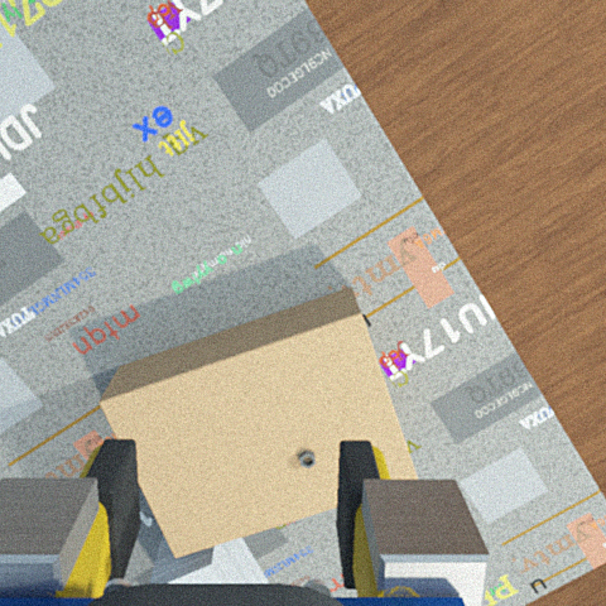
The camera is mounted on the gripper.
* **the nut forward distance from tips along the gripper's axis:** 217 mm
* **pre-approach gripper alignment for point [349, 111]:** right 54 mm / up 88 mm
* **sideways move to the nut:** right 27 mm
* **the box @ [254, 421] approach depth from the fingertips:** 222 mm
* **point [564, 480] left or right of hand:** right
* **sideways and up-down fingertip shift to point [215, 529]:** left 33 mm / down 174 mm
